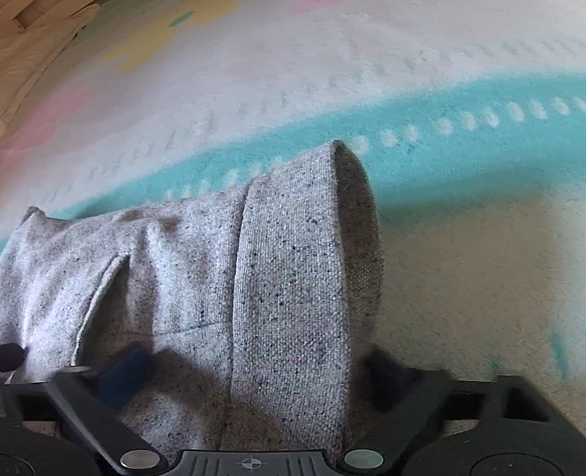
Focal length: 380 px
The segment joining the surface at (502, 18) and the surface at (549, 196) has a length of 234 millimetres.
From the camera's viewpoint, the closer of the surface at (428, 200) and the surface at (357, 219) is the surface at (357, 219).
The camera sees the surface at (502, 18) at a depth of 292 millimetres.
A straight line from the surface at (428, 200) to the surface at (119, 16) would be 1016 millimetres long.
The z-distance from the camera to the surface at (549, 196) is 180 millimetres.
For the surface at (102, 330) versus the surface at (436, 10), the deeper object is the surface at (436, 10).
